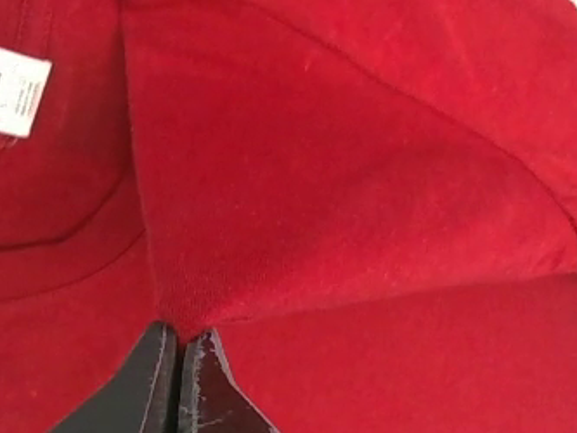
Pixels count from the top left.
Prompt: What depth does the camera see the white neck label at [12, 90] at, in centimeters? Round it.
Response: Somewhere near 22 centimeters.

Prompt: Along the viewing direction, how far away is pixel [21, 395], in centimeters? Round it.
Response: Somewhere near 24 centimeters.

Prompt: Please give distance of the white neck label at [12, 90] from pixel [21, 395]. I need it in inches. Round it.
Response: I get 4 inches.

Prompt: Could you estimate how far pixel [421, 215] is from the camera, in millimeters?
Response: Depth: 273 millimeters.

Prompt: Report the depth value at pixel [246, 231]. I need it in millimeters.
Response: Estimated at 240 millimeters.

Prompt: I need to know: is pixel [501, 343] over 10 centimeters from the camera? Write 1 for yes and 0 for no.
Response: 1

